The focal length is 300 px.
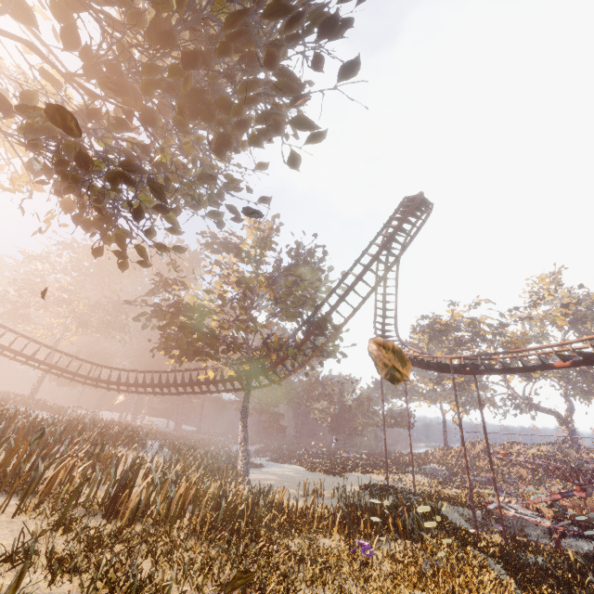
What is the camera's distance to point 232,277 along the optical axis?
932 inches

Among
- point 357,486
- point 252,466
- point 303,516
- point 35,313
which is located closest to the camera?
point 303,516

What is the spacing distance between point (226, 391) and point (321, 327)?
10345mm

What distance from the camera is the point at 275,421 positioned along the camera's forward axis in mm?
77500

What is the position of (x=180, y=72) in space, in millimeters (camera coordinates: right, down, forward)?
(-1641, -3157, 4184)

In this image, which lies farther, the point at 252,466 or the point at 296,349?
the point at 252,466

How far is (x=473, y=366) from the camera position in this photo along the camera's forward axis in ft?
60.3

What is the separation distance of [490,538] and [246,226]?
27482 millimetres

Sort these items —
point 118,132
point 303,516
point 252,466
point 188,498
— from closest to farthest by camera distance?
point 118,132 → point 188,498 → point 303,516 → point 252,466

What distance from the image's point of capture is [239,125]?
4992mm

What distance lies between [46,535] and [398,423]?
253ft

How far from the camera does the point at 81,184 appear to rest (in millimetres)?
6668

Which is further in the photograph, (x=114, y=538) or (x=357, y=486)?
(x=357, y=486)

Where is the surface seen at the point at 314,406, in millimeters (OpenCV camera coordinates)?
(4585, 29123, 79312)

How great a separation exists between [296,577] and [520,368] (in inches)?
628

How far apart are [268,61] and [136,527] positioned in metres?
10.1

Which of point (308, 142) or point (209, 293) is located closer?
point (308, 142)

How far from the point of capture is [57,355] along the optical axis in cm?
6091

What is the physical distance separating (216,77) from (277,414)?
81201 millimetres

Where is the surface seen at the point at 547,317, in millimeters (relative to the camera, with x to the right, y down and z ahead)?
(39951, 3335, 47438)

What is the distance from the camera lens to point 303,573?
7.22 meters

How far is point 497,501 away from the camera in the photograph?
1639 centimetres

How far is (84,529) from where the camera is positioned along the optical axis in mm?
5949
